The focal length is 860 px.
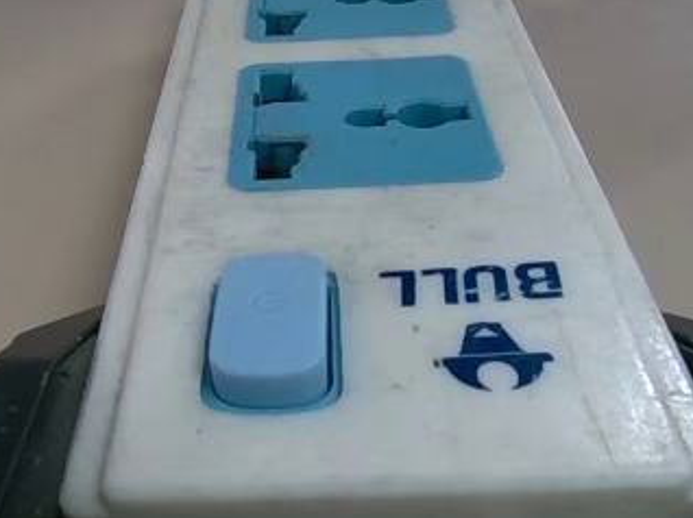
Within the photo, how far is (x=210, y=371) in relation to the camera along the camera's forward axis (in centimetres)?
7.7

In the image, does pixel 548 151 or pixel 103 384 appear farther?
pixel 548 151

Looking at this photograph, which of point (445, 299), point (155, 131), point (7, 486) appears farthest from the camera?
point (155, 131)

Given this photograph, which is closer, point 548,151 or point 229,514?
point 229,514

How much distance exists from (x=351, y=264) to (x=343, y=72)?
41mm

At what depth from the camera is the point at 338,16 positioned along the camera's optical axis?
0.135 meters

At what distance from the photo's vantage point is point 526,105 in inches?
4.45

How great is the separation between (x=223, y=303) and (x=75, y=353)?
1.6 cm

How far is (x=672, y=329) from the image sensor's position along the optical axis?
8.7 centimetres

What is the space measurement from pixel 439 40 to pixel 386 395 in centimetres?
6.9

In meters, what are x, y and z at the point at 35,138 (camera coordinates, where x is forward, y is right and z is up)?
(0.166, -0.061, 0.024)

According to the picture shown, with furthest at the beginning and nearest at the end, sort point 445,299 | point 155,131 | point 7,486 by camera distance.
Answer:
point 155,131 > point 445,299 > point 7,486

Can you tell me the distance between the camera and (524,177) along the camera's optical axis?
0.100 meters

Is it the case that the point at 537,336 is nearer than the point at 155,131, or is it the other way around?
the point at 537,336

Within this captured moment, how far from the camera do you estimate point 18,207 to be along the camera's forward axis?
0.150 metres

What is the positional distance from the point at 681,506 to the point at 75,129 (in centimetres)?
13.6

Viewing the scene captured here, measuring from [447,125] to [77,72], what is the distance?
107 millimetres

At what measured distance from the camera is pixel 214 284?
86 millimetres

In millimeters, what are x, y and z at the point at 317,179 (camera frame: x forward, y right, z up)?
(101, -4, 9)

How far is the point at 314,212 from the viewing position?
9.5cm

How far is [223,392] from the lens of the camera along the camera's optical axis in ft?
0.244

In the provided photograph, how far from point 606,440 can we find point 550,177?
0.037m

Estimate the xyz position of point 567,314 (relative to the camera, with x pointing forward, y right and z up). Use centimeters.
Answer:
(8.2, 2.1, -0.5)
